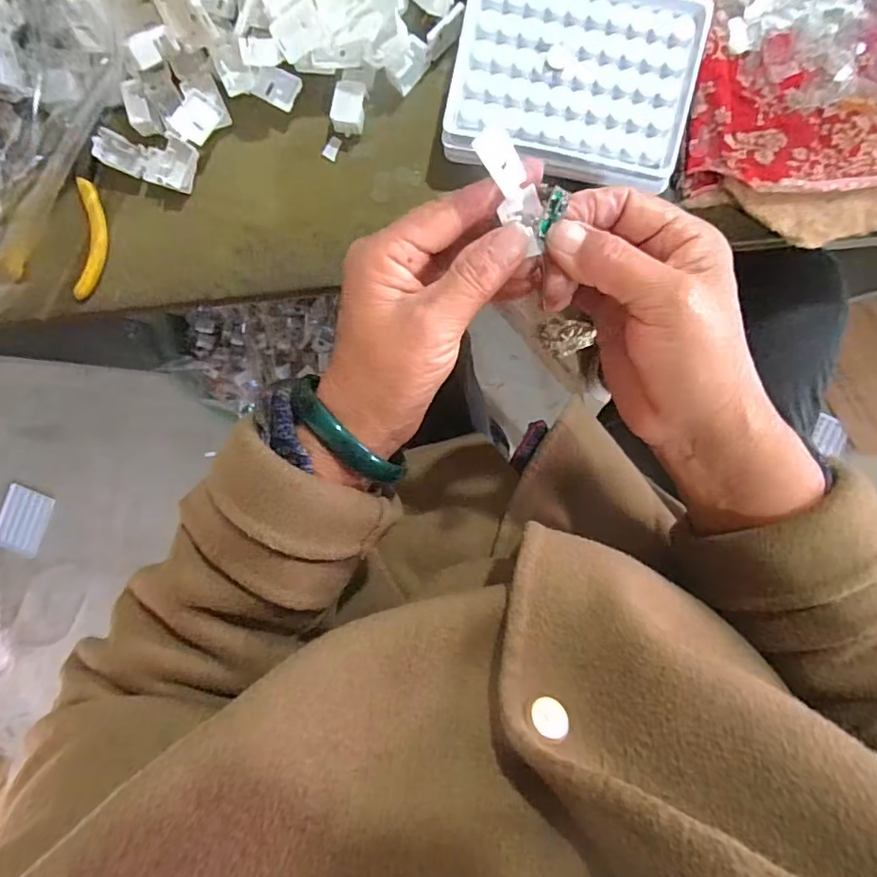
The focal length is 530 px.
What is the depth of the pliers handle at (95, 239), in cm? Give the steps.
Endpoints: (85, 177), (82, 303)
Actual span ~ 7.6 cm
Span in the image = sqrt((85 - 82)**2 + (303 - 177)**2) = 126 px
Distance = focal length * actual span / span in the image = 530 * 7.6 / 126 = 32.0 cm
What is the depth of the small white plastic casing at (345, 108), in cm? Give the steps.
Endpoints: (354, 80), (346, 138)
Actual span ~ 3.4 cm
Span in the image = sqrt((354 - 346)**2 + (138 - 80)**2) = 59 px
Distance = focal length * actual span / span in the image = 530 * 3.4 / 59 = 30.5 cm
